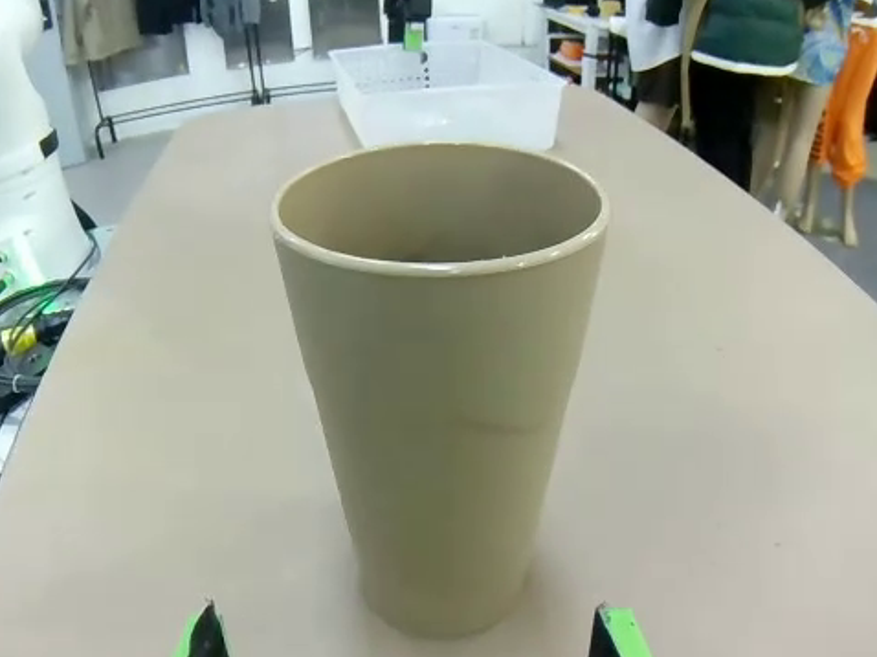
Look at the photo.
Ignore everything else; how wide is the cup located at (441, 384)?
7.1 cm, roughly.
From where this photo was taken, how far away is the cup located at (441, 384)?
It's 15.1 cm away.
